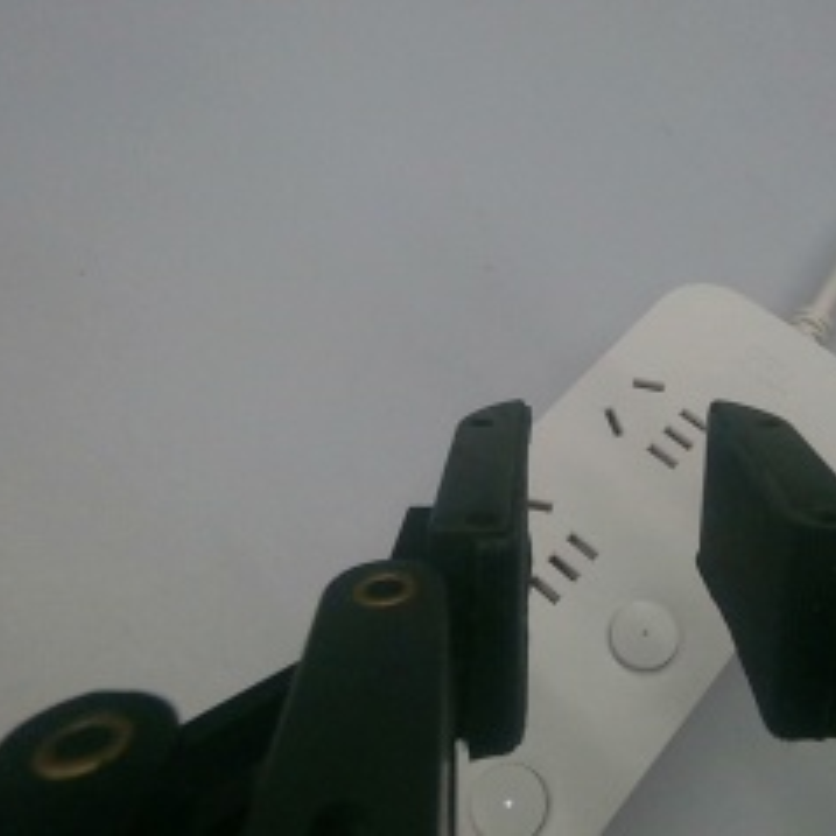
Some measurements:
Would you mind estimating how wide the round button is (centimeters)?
1.4 cm
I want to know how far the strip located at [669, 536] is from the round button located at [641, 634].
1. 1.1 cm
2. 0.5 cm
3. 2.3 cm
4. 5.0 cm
3
